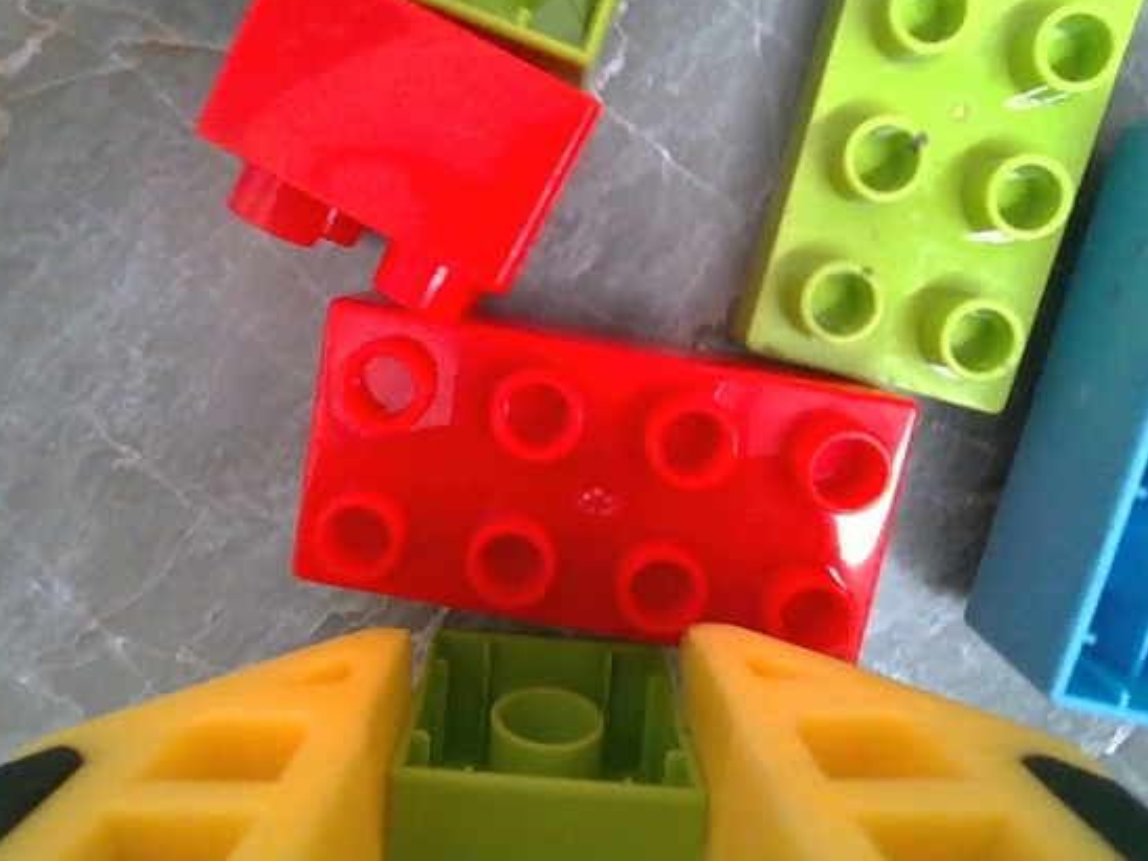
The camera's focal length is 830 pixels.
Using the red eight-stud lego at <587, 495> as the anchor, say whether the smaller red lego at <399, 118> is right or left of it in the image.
Left
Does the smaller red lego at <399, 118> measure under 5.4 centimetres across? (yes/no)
Yes
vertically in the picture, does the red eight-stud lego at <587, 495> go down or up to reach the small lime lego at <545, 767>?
Down
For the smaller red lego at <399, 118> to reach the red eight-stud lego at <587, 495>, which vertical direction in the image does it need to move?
Down
